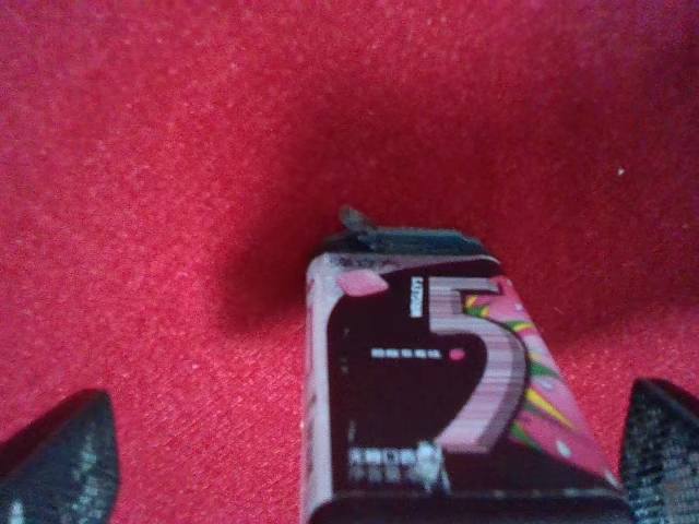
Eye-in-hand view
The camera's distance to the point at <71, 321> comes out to 6 in.
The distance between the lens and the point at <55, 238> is 6 in.
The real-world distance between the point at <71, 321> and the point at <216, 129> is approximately 2 in.
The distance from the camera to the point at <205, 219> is 6 in.
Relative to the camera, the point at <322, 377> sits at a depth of 4 in.
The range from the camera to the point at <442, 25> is 5 in.
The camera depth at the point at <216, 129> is 5 in.
